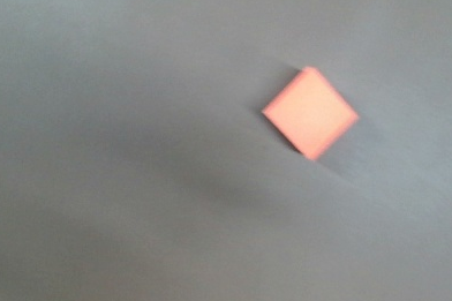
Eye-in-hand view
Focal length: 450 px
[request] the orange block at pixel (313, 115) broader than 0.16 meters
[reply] no
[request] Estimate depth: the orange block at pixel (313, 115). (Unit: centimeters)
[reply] 40.9 centimeters
